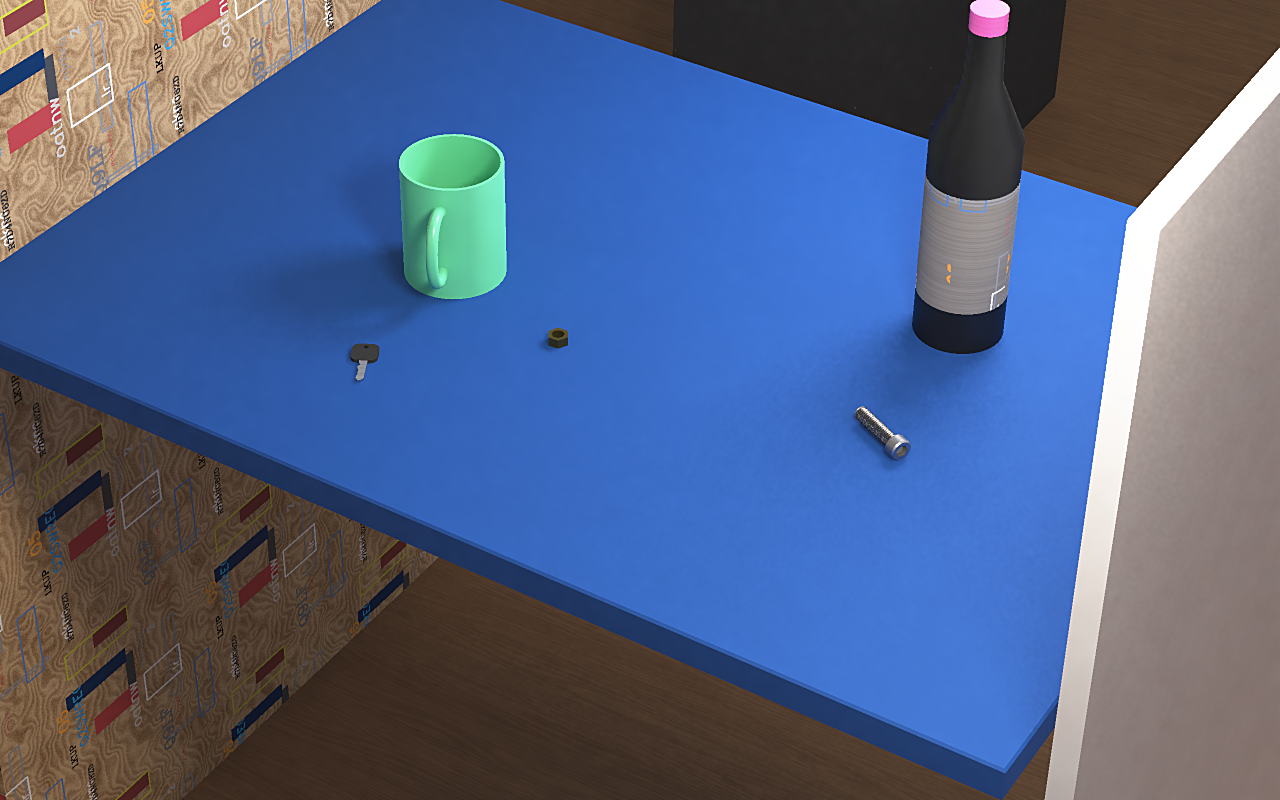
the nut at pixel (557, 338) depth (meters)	2.3
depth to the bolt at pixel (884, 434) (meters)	2.2
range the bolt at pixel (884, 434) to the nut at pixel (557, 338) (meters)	0.3
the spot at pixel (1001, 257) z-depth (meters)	2.2
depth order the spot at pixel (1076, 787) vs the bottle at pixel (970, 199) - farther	bottle at pixel (970, 199)
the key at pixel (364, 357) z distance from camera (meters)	2.2
